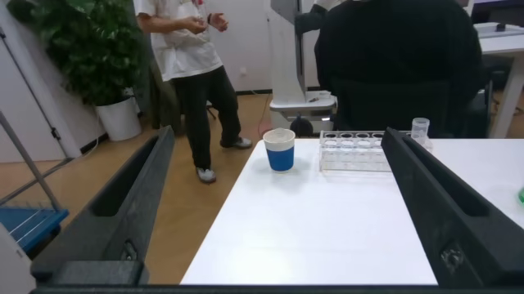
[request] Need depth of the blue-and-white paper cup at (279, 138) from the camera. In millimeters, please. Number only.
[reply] 661
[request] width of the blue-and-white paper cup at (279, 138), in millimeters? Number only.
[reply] 62
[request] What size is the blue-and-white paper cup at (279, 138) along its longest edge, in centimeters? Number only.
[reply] 10.7
